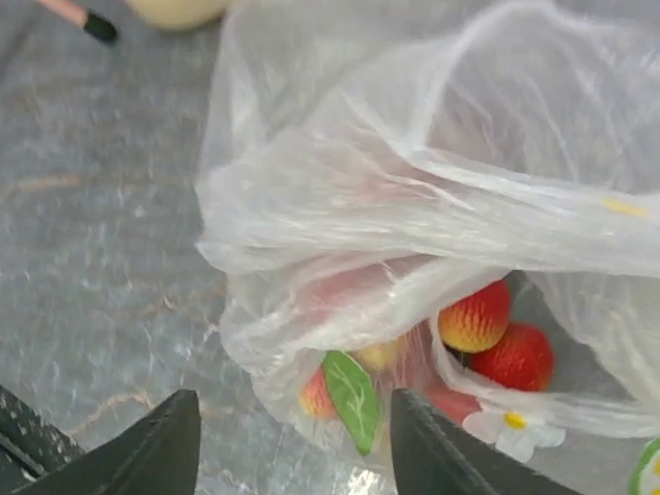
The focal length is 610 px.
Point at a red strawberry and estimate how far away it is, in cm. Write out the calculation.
Location: (515, 364)
Opposite edges: (502, 385), (531, 326)
Size in pixels = √((531 - 502)² + (385 - 326)²) = 66 px
True size ≈ 3.1 cm
Distance from the camera = focal length × true size / size in pixels = 610 × 3.1 / 66 = 28.7 cm
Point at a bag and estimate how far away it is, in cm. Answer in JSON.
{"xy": [618, 151], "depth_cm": 15.7}
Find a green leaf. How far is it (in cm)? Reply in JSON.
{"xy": [350, 385], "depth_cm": 26.3}
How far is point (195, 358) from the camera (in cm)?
38.2
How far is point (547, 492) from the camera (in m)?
0.083
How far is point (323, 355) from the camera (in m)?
0.252
